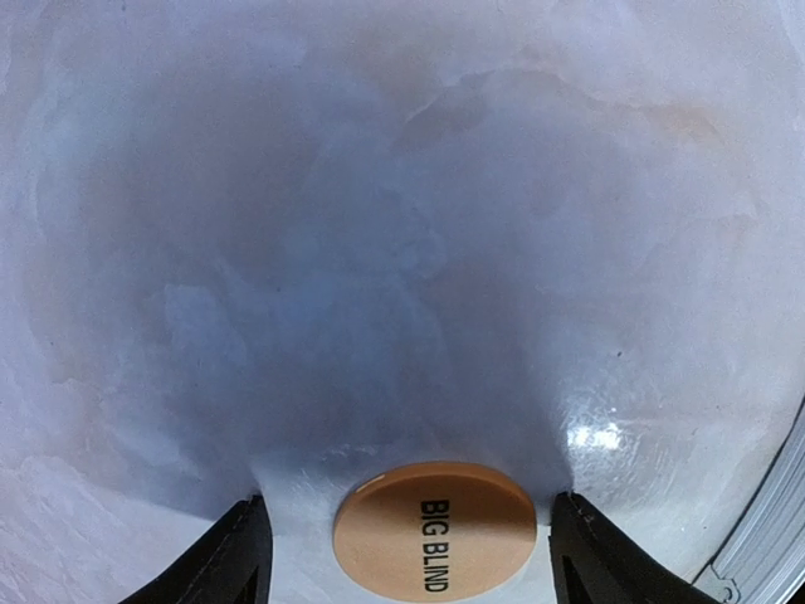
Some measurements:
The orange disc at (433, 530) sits 0.6 cm from the gripper's fingertips.
